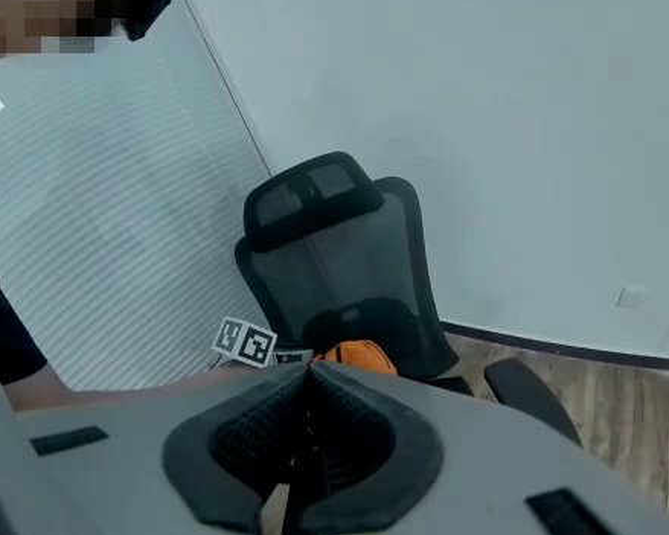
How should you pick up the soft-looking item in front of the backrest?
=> Close the jaws gently around a fold of it and lift slowly, so that it doesn't slip or snag.
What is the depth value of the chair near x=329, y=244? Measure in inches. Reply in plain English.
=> In this image, the depth of the chair near x=329, y=244 is roughly 23.8 inches.
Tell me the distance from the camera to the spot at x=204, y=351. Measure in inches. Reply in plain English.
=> From the lens, the spot at x=204, y=351 is about 23.8 inches away.
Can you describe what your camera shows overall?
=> The view is tilted and shows an indoor room with a pale wall, window blinds and a wood-look floor. A black mesh office chair stands near the middle, with an orange item and a card with black-and-white square markers in front of it. Part of a person is visible on the left, and your gripper fills the bottom of the view.
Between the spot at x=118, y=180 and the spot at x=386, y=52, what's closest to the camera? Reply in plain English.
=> Of the spot at x=118, y=180 and the spot at x=386, y=52, the shallower in depth is the spot at x=118, y=180.
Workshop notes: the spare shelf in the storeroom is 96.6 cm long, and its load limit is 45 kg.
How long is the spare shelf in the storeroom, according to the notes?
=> The notes say the spare shelf is 96.6 cm long.
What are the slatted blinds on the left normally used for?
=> They are normally used to control light and give privacy at a window.
